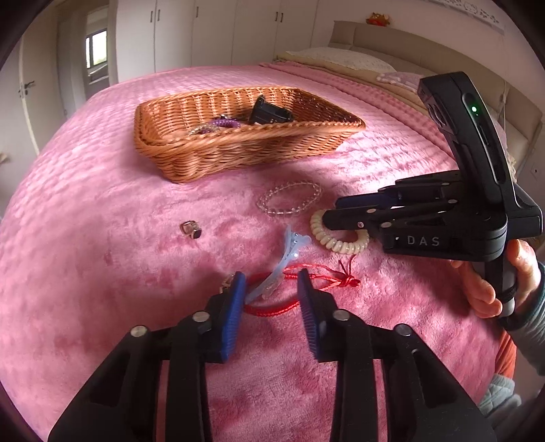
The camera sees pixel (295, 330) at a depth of 11.9 cm.
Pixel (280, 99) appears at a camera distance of 33.9 cm.
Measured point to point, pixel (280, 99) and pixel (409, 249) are 34.9 cm apart.
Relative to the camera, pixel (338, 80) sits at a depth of 85.7 cm.
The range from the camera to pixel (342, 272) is 15.2 cm.
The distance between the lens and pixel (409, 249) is 10.2 cm.
